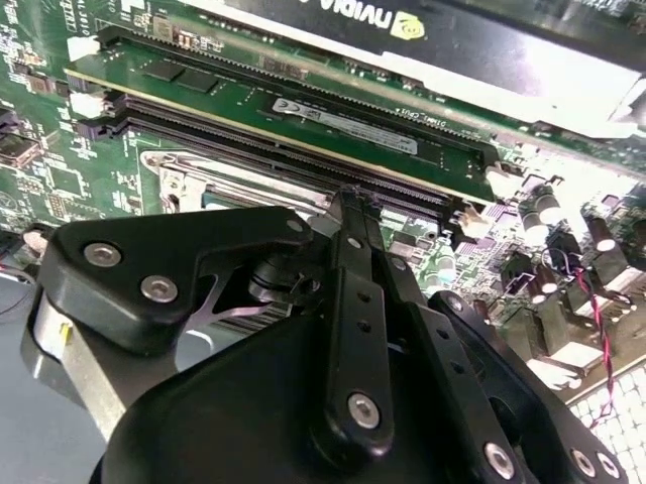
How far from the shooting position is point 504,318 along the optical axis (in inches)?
7.96

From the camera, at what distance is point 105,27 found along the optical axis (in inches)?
5.42

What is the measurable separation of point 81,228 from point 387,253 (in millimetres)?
87

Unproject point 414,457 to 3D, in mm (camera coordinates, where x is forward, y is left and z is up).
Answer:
(67, -16, -37)

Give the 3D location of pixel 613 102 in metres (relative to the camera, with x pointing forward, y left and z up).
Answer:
(0.060, -0.044, 0.021)

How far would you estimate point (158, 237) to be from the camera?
8.3cm

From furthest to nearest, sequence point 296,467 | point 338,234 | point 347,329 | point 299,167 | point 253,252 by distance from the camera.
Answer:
point 299,167 → point 338,234 → point 253,252 → point 347,329 → point 296,467

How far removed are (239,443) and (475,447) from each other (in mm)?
37

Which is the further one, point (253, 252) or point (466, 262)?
point (466, 262)

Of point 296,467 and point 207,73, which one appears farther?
point 207,73

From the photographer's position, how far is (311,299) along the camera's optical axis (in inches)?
4.20

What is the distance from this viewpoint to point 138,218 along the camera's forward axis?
0.084 m

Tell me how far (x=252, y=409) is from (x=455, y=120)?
11.6 centimetres

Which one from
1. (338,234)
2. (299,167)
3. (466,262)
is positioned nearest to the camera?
(338,234)

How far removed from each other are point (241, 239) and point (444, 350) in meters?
0.052

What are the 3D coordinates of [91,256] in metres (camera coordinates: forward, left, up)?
(0.070, 0.041, -0.003)

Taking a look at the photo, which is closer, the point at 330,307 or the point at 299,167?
the point at 330,307

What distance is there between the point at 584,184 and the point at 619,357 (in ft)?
0.240

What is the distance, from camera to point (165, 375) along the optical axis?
0.070 meters

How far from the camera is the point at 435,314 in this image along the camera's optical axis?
9.8cm

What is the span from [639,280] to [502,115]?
5.16 inches

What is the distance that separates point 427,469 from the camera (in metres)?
0.066

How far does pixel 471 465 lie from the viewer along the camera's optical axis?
6.2 cm
